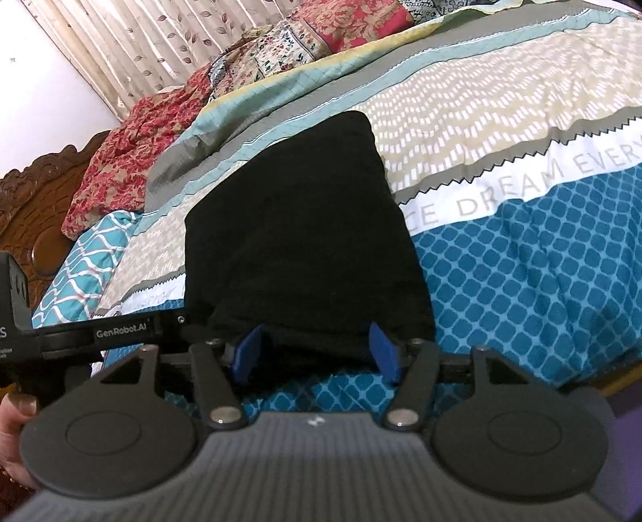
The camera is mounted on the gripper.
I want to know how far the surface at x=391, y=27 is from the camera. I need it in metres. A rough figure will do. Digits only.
0.54
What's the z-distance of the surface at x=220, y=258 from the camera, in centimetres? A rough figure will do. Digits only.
23
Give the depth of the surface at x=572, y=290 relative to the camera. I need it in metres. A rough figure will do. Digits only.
0.11
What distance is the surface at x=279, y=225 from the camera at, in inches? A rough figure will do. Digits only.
8
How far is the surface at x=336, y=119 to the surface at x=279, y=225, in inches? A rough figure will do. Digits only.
5
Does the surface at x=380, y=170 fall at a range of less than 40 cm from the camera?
yep
